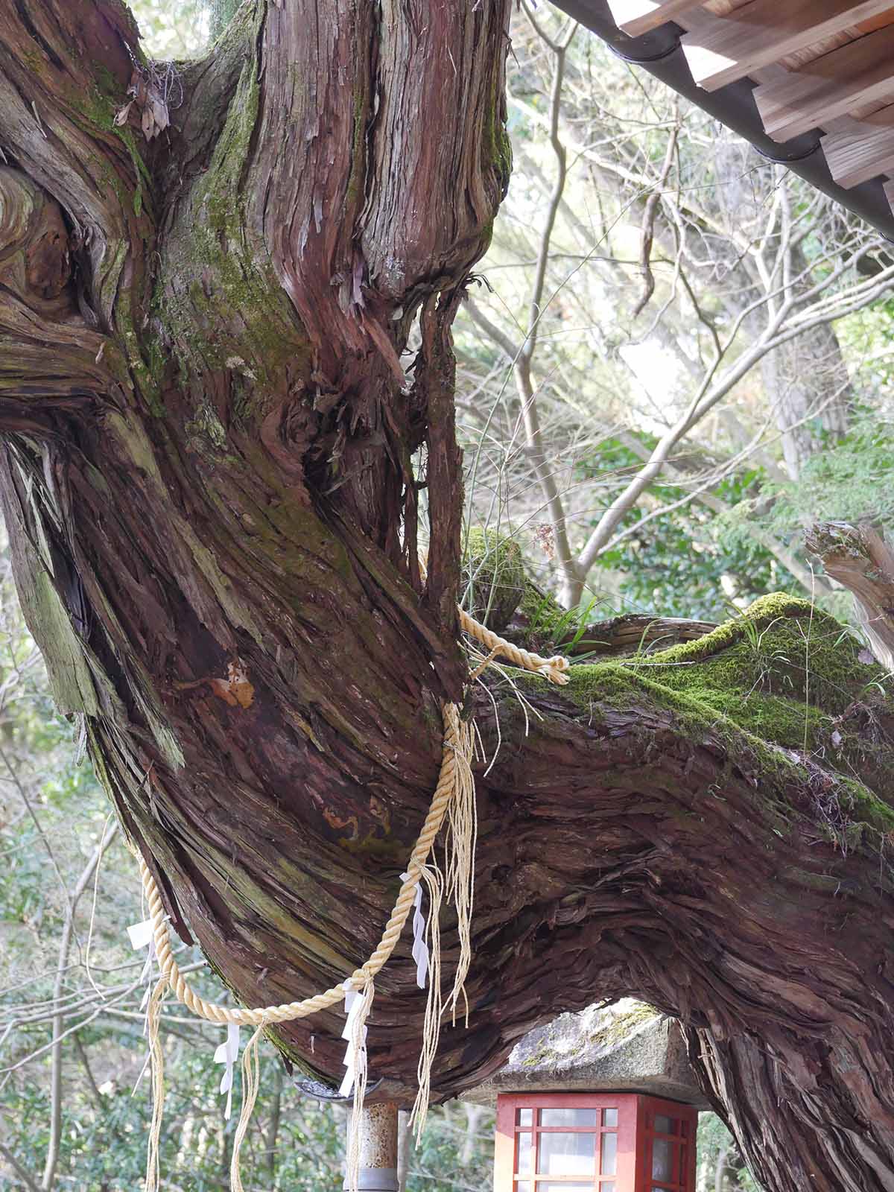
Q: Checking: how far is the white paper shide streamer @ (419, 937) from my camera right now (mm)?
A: 3146
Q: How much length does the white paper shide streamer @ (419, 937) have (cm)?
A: 21.0
